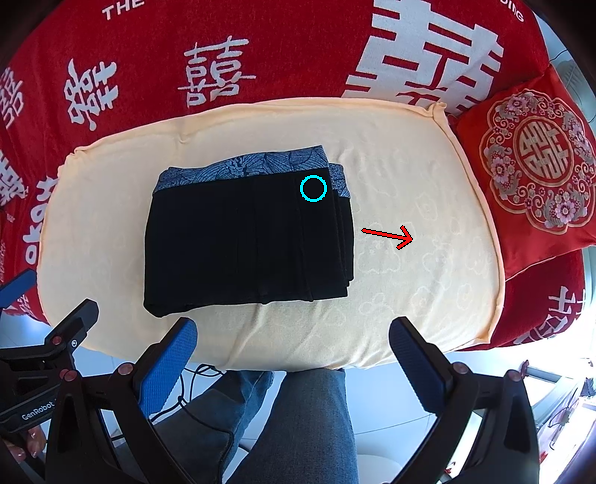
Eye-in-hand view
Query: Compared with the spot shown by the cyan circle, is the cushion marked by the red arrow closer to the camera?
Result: nope
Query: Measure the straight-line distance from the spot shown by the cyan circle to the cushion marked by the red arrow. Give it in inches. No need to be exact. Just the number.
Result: 7
